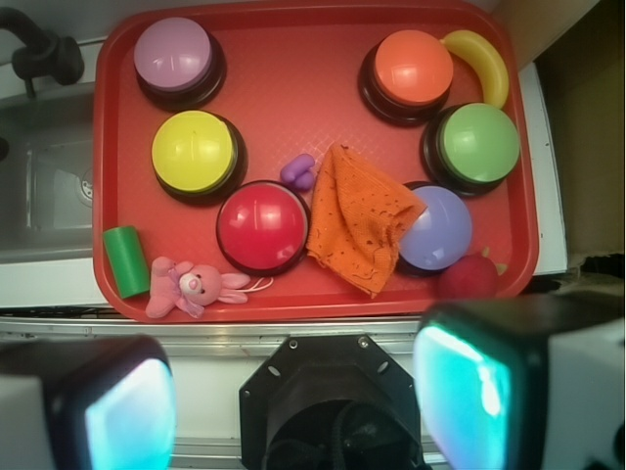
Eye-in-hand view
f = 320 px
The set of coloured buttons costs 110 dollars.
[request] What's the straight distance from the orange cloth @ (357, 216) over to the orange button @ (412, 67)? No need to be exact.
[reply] About 5 inches apart.
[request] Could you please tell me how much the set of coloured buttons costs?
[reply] 110 dollars
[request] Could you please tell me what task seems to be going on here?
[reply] Handling objects on a tray
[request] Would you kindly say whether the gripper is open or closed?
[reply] The gripper is open.
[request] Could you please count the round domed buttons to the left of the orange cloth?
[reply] Three buttons
